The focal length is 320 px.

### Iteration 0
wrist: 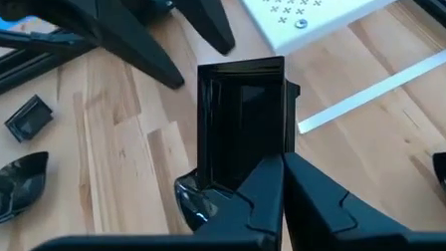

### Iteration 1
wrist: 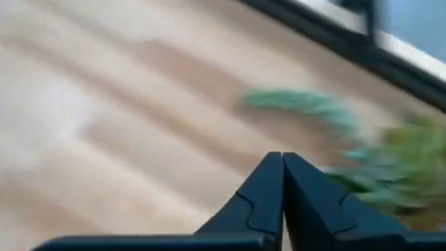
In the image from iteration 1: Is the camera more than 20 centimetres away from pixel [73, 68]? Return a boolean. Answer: True
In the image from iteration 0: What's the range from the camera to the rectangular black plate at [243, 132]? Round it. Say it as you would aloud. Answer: Fourteen centimetres
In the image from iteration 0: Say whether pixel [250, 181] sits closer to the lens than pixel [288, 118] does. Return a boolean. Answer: True
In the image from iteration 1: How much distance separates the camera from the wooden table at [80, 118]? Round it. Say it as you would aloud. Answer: Thirty-one centimetres
